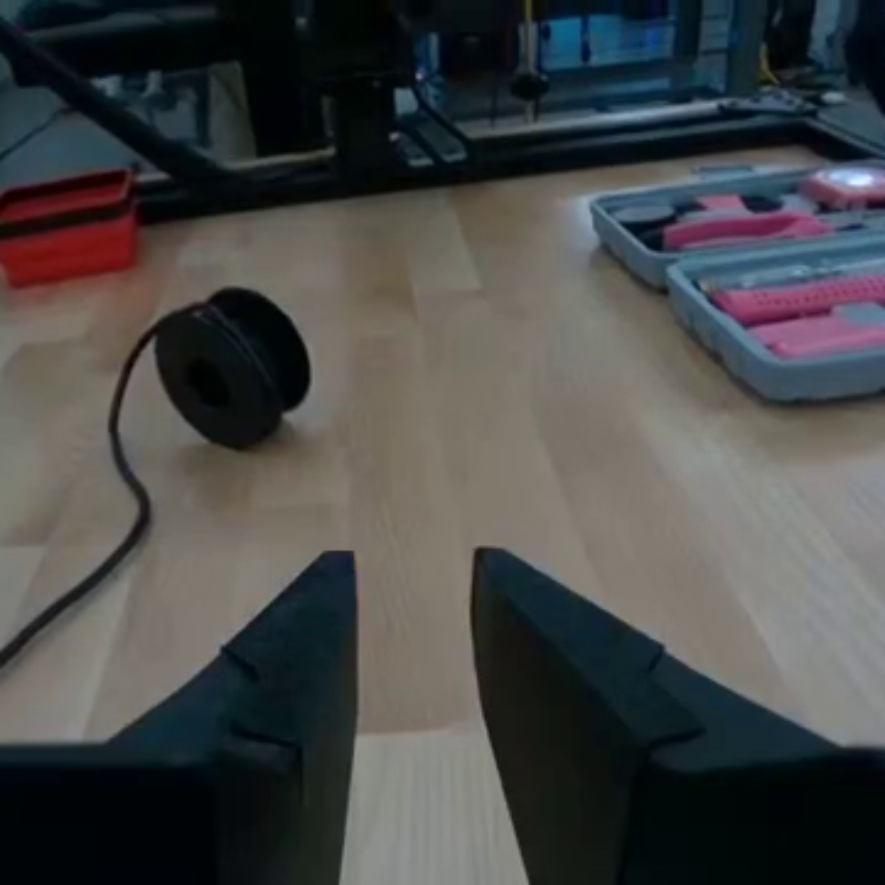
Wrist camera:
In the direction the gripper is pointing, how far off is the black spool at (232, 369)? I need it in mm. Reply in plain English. Roughly 247 mm ahead of the tips.
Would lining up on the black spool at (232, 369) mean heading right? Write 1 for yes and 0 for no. 0
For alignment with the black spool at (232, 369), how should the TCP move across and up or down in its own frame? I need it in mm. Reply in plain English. Move 59 mm left and 37 mm down.
